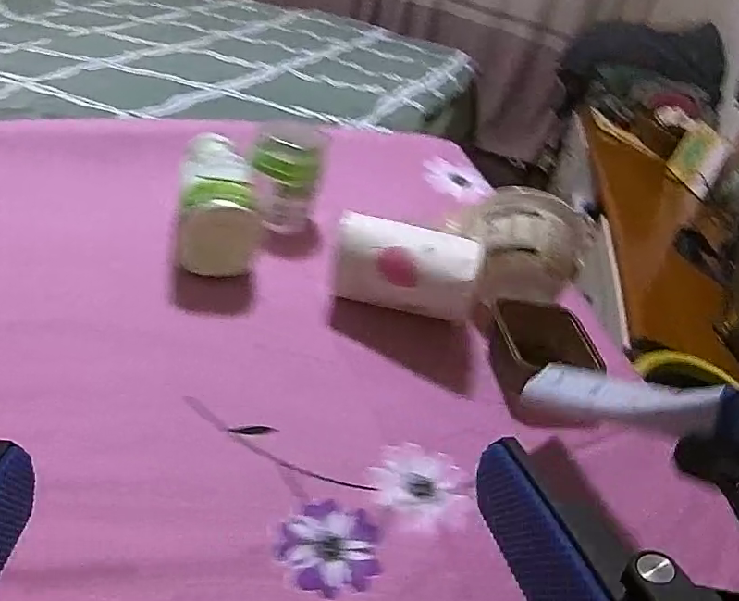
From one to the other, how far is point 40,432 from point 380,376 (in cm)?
18.1

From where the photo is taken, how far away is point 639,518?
28.0 centimetres

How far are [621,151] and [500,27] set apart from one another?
1.373 meters

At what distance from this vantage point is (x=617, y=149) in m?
1.682

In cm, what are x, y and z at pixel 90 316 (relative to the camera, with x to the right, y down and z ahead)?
(-15.3, 0.9, 28.8)

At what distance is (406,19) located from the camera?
2.794m

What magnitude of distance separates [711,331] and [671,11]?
2.483 meters

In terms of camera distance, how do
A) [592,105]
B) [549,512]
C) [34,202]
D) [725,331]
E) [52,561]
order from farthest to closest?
[592,105] > [725,331] > [34,202] > [52,561] > [549,512]

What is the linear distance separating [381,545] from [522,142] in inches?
117.27

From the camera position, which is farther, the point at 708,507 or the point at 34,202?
the point at 34,202

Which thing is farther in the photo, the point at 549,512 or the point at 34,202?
the point at 34,202

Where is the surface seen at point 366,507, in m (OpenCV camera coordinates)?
(0.001, 0.093, 0.247)

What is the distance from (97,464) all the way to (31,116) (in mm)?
915

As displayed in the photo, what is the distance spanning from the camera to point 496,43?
107.01 inches

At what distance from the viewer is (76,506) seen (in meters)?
0.200

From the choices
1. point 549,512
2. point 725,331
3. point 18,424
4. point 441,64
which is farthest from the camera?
point 441,64

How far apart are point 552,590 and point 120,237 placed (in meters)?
0.343

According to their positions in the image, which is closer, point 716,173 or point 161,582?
point 161,582

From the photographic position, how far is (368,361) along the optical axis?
1.061 ft

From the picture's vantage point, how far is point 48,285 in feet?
0.970

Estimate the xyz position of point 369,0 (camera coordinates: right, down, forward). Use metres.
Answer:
(0.065, -1.613, 2.799)

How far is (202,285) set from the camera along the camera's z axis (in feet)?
1.102

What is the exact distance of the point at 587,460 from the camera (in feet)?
1.000
